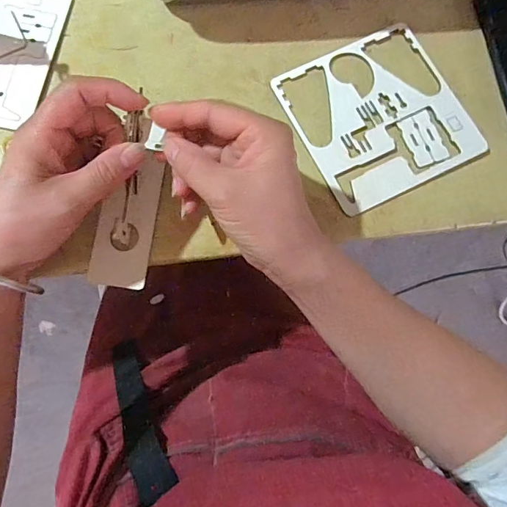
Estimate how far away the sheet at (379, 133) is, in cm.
37.5
